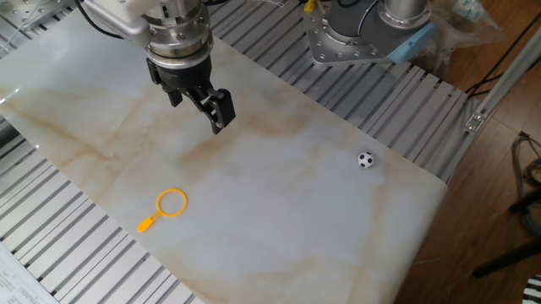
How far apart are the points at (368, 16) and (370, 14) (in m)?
0.007
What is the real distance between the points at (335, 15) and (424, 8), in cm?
23.9
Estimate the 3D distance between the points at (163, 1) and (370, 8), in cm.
60.7
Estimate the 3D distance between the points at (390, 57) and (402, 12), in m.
0.125
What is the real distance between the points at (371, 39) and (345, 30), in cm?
9.0
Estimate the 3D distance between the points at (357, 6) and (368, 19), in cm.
4.3
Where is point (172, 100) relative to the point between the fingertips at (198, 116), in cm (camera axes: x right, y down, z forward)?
-4.1, -2.6, -0.5
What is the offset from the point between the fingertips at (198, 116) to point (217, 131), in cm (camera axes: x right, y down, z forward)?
3.5, 2.6, -2.4
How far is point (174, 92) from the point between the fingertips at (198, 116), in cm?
5.3
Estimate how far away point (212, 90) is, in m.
0.547
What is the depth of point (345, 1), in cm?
91.1
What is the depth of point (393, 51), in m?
0.879
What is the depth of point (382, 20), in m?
0.848
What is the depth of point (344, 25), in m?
0.966
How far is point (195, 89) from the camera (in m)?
0.554
